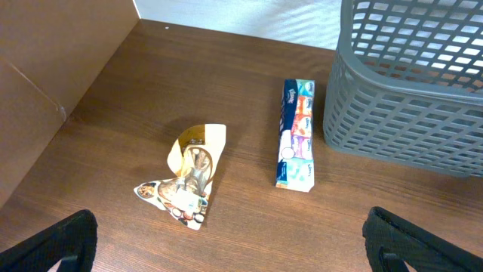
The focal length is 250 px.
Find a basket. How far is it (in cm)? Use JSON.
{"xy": [403, 112], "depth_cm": 37.2}
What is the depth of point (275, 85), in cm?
66.4
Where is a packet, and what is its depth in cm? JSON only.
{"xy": [178, 195], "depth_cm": 47.6}
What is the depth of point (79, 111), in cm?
63.0
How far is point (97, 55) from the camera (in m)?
0.67
